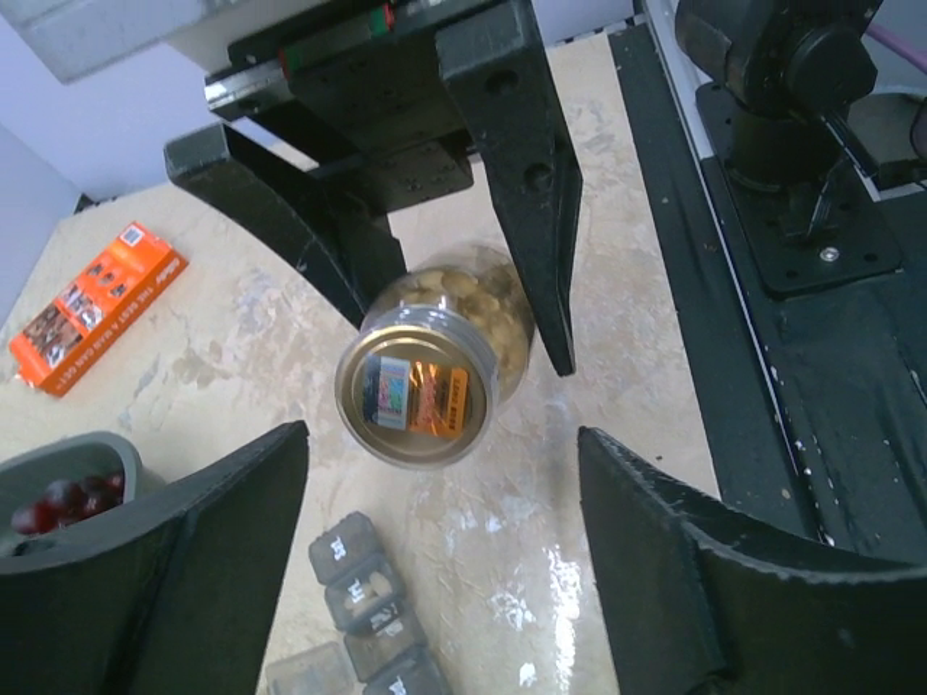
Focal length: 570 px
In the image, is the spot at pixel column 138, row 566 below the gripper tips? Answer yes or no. Yes.
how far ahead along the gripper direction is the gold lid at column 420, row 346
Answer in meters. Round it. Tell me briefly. Around 0.01 m to go.
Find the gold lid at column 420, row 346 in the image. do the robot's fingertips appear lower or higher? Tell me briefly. In the image, the robot's fingertips appear lower than the gold lid at column 420, row 346.
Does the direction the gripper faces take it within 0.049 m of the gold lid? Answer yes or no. yes
